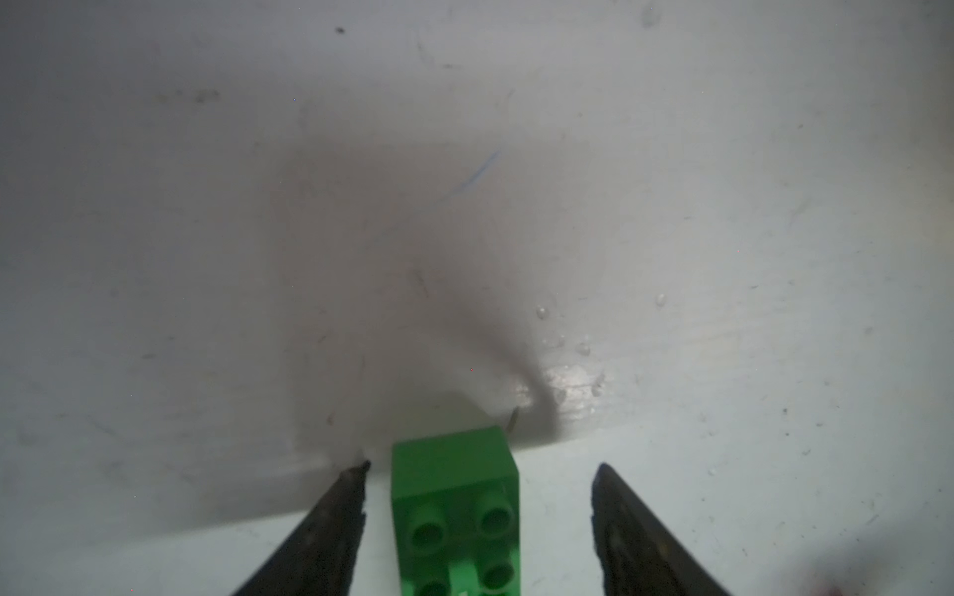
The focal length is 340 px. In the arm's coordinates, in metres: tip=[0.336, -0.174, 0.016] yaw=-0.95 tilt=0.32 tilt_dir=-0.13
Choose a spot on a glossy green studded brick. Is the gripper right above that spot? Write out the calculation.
Glossy green studded brick: pixel (454, 495)
Spot straight below the gripper: (475, 480)
Offset right in the picture ≈ -0.009 m
Offset up in the picture ≈ 0.011 m, after correcting for the viewing angle (in raw pixels, the point is below the landing spot)
Picture right, in the arm's axes = (cos(yaw), sin(yaw)) = (cos(-0.95), sin(-0.95)) = (0.582, -0.813)
Picture up, in the arm's axes = (-sin(yaw), cos(yaw)) = (0.813, 0.582)
Move = offset right × picture right + offset up × picture up = -0.009 × (0.582, -0.813) + 0.011 × (0.813, 0.582) = (0.004, 0.014) m
Goal = tip + move = (0.336, -0.174) + (0.004, 0.014) = (0.340, -0.160) m
Distance to move = √(0.004² + 0.014²) = 0.015 m
Lined up (within 0.02 m)? 0.015 < 0.02, so yes
